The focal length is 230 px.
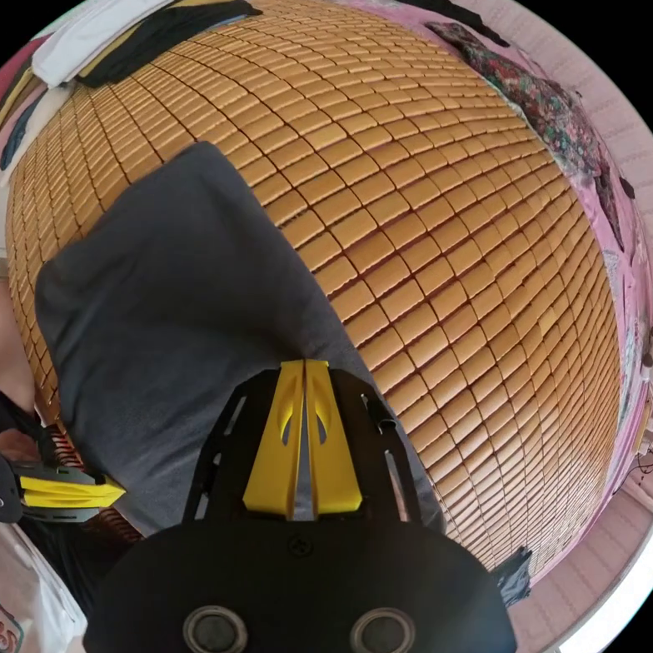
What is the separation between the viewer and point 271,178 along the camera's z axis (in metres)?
0.179

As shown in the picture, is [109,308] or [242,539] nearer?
[242,539]

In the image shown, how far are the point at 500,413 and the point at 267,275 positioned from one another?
25.3cm

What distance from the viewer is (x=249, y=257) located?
17.0cm

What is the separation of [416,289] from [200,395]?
0.196m

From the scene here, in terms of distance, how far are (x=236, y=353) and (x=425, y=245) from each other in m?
0.178

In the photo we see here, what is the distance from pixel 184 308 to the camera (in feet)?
0.536

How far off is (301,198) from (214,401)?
0.179 meters

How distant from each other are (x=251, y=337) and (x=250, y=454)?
11.5cm

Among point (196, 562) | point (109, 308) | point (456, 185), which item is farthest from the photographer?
point (456, 185)

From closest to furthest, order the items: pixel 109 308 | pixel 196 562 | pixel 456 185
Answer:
1. pixel 196 562
2. pixel 109 308
3. pixel 456 185

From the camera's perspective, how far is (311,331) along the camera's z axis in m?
0.176

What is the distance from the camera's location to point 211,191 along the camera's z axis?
0.166 m

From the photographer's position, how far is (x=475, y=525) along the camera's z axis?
0.189m

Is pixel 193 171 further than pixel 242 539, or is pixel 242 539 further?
pixel 193 171

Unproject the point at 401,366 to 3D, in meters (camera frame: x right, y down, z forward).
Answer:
(0.062, 0.031, 0.187)

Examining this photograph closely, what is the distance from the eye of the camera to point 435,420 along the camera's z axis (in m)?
0.187

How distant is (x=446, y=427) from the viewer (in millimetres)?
187

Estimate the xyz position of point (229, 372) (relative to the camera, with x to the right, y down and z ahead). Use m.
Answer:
(-0.074, 0.034, 0.166)

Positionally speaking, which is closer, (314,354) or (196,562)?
(196,562)

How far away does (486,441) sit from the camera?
0.624 ft

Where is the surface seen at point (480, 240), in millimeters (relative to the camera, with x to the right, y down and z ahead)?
(146, -85, 193)

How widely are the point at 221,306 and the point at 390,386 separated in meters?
0.149
